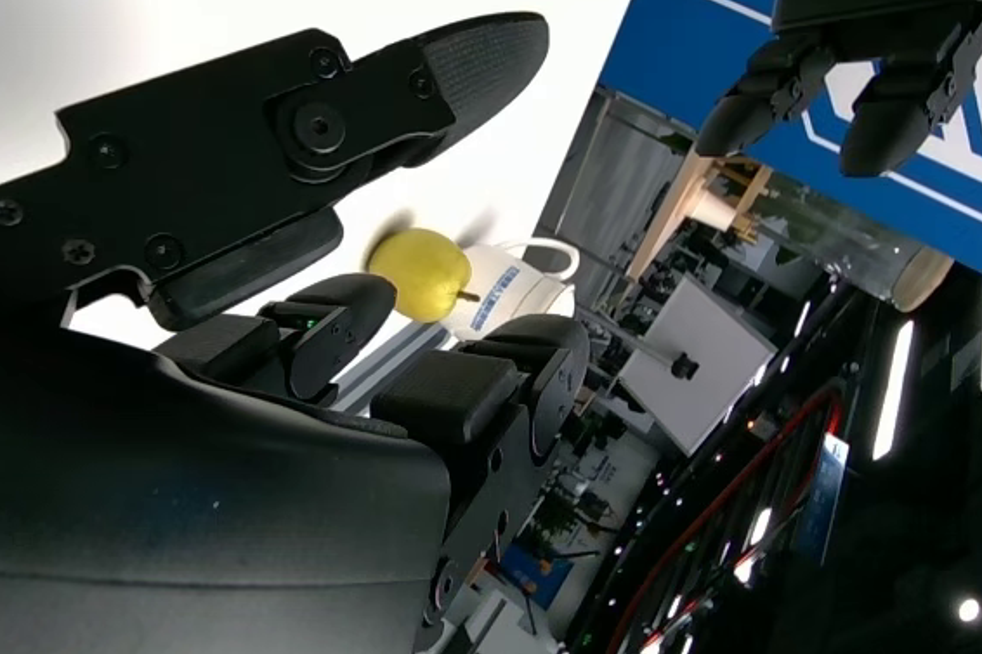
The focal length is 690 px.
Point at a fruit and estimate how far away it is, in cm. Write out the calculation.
Position in the image: (424, 264)
Endpoints: (378, 244), (457, 297)
Size in pixels = √((457 - 378)² + (297 - 244)²) = 95 px
Actual size ≈ 6.3 cm
Distance from the camera = focal length × actual size / size in pixels = 690 × 6.3 / 95 = 45.8 cm
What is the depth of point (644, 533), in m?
5.779
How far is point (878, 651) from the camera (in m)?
3.646
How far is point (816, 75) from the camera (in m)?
0.335
